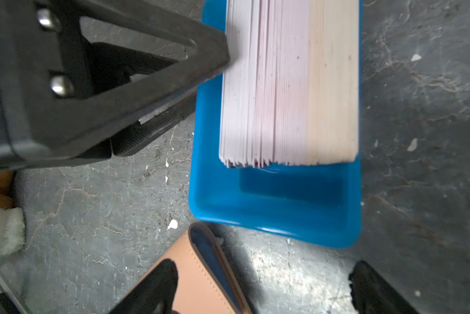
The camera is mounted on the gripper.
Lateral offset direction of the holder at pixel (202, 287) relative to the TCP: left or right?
Left, as far as I can tell.
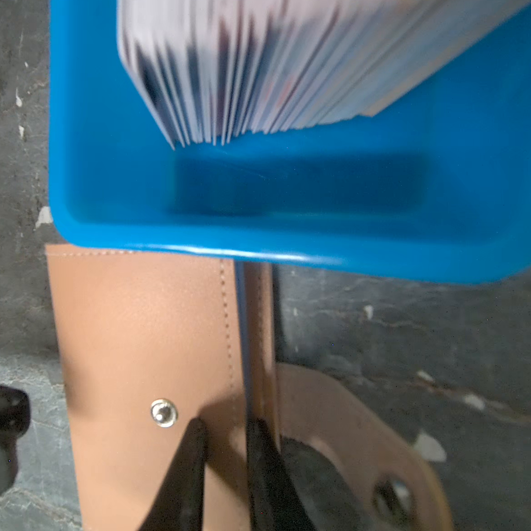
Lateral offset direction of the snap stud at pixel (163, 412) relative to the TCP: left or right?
Left, as far as I can tell.
